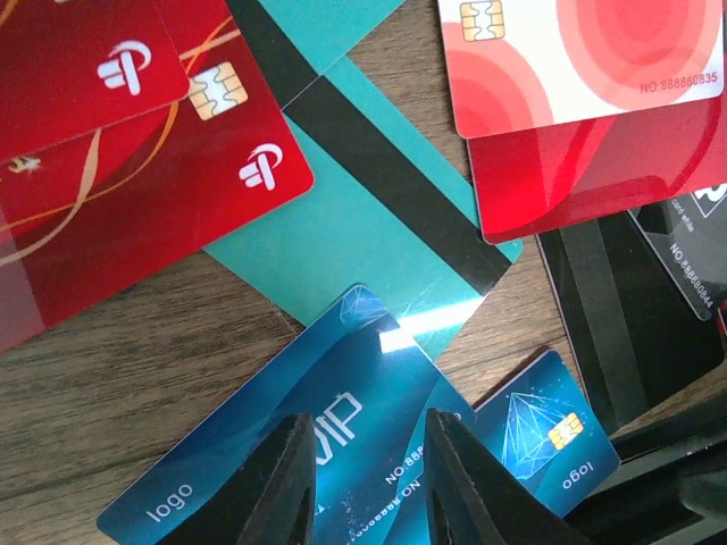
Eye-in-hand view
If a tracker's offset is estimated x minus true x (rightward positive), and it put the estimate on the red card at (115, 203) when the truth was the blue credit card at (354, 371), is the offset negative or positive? negative
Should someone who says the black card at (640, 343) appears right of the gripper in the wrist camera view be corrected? no
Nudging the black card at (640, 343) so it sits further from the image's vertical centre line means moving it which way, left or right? right
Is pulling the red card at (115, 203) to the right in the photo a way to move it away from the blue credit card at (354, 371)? no
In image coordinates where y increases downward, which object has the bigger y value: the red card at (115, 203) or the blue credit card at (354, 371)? the blue credit card
